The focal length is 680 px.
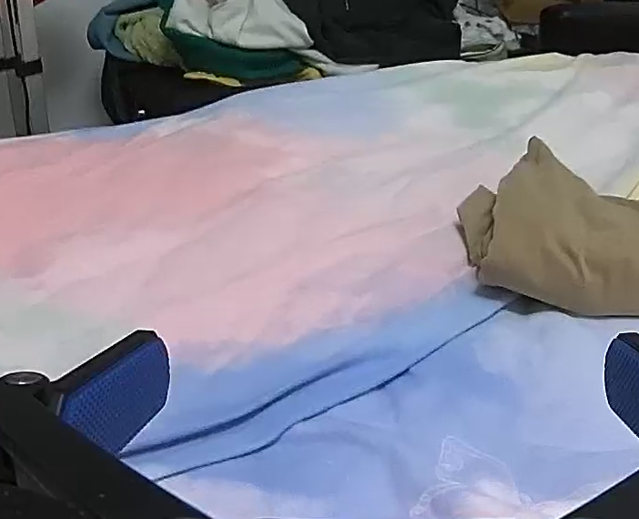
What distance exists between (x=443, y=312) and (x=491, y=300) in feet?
0.136

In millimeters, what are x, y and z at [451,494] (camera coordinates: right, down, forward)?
(67, 128, 349)

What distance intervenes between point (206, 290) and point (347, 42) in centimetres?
101.3

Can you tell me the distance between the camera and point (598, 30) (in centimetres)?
131.0

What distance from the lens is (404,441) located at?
387 millimetres

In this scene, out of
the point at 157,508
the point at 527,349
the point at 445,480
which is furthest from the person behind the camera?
the point at 527,349

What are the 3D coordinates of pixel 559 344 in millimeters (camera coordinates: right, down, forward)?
(166, 62, 459)

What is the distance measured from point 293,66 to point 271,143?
0.731 metres

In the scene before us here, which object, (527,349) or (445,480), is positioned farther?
(527,349)

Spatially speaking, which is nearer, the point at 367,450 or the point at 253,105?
the point at 367,450

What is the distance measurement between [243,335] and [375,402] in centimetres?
10.6

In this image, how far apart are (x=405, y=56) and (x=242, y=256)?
38.90 inches

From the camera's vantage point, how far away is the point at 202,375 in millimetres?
430

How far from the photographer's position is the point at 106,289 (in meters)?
0.503

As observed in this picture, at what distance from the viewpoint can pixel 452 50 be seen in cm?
143.8

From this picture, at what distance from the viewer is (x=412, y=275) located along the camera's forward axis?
53.2 cm

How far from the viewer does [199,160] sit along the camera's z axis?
2.223 ft

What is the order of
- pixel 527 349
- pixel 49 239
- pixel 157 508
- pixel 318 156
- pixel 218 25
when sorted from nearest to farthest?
pixel 157 508, pixel 527 349, pixel 49 239, pixel 318 156, pixel 218 25

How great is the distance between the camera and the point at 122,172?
2.165 feet

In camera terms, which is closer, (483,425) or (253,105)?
(483,425)

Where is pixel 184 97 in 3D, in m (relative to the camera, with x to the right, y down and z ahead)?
(-0.282, -0.325, 1.367)

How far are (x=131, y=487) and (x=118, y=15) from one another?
66.90 inches

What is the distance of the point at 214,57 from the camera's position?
1369 mm
